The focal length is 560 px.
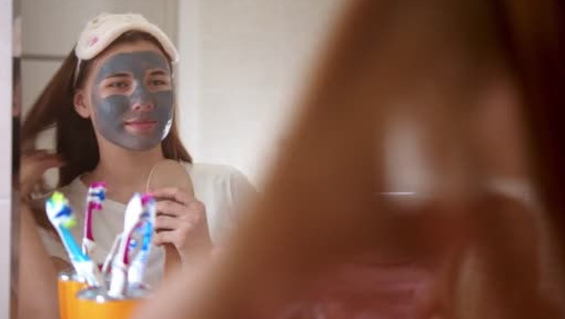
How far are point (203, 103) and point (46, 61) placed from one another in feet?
0.64

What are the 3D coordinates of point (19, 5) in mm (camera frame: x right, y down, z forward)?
(-316, -185, 666)

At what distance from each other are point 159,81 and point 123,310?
0.88 ft

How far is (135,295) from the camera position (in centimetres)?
57

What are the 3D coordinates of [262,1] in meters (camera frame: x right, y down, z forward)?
(-0.03, -0.20, 0.72)

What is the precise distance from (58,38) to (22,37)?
0.04m

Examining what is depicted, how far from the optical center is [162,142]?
69 cm

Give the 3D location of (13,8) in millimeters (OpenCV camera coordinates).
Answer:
(-326, -183, 675)

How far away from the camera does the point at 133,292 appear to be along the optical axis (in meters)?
0.59

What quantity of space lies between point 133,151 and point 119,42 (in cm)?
13

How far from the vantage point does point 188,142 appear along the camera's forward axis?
69cm

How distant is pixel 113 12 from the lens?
68 cm

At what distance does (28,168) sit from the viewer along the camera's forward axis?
67 centimetres

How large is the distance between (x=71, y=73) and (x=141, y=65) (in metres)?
0.08

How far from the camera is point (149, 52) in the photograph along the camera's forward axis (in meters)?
0.68

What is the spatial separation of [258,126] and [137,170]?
0.52 ft

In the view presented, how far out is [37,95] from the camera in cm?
67

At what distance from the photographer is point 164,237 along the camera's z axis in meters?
0.67
